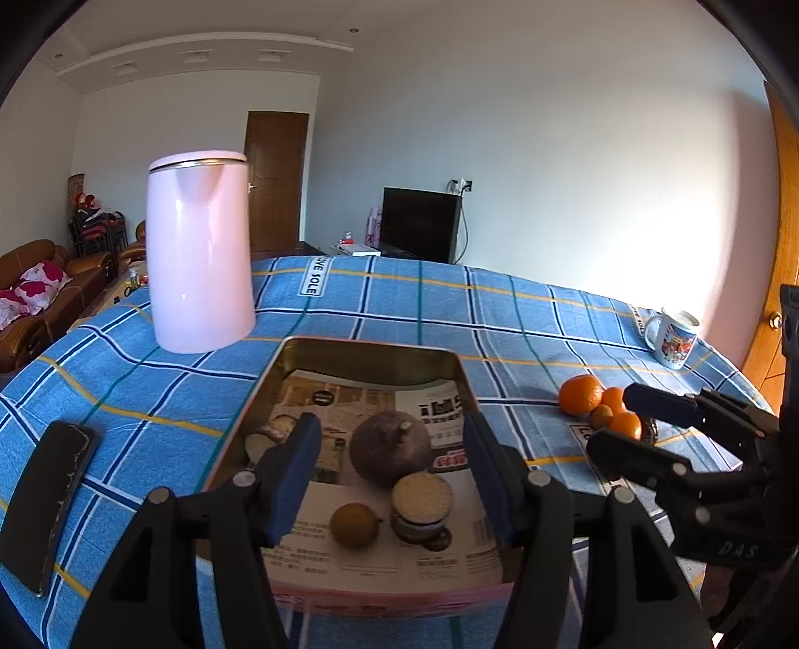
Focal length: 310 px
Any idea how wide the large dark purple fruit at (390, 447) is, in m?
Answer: 0.049 m
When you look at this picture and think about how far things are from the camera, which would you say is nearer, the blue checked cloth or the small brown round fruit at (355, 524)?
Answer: the small brown round fruit
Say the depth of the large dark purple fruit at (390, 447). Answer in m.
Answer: 0.161 m
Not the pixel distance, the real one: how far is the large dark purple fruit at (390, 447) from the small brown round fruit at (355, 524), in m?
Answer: 0.047 m
